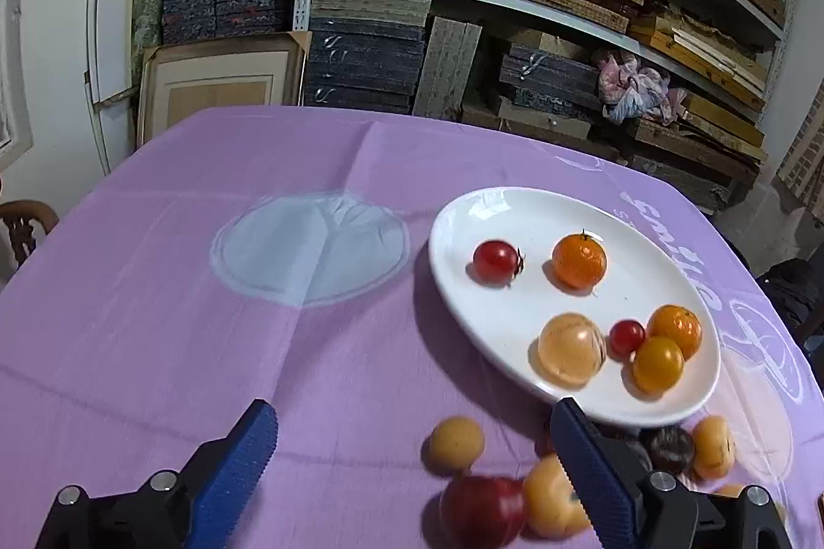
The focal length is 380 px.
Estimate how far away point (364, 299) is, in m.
0.267
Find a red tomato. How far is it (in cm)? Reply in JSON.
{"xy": [497, 262], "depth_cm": 27.4}
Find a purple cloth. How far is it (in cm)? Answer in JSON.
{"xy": [114, 356], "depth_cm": 19.2}
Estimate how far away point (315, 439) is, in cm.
18.7
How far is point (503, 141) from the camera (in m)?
0.575
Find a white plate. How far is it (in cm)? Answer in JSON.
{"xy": [503, 320], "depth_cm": 26.3}
